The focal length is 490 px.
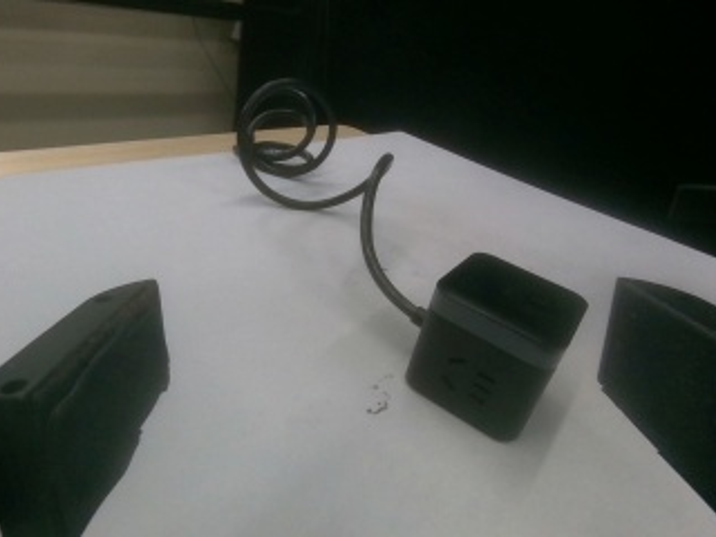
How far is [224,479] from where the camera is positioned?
175 mm

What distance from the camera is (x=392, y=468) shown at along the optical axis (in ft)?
0.65

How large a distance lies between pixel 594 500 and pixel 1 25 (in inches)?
59.29

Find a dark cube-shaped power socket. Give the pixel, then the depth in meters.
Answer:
(495, 341), 0.205 meters

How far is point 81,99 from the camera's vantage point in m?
1.36

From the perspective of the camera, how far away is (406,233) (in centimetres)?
39.2

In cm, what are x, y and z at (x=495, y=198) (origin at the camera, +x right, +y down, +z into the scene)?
(14.3, -7.3, 51.3)

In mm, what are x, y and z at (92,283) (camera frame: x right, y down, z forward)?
(-141, 8, 252)

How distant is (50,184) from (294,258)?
181 mm

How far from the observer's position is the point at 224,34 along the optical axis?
1.61m

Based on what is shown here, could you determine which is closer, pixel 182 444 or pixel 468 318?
pixel 182 444

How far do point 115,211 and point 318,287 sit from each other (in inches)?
5.87

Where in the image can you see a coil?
[283, 126]

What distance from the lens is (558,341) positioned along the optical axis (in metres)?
0.20

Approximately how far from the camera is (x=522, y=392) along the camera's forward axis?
0.20m

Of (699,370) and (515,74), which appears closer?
(699,370)

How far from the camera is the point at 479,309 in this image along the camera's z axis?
20.6 cm

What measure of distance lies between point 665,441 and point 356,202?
358 mm
